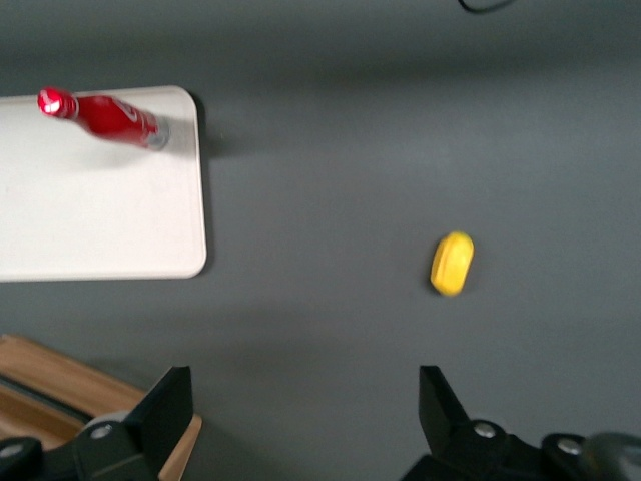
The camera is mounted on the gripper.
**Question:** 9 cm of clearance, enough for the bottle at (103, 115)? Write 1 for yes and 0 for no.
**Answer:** 1

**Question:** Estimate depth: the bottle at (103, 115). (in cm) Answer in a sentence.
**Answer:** The z-distance from the camera to the bottle at (103, 115) is 42.4 cm.

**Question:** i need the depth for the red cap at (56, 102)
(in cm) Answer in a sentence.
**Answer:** Measured from the camera, the red cap at (56, 102) is 36.7 cm away.

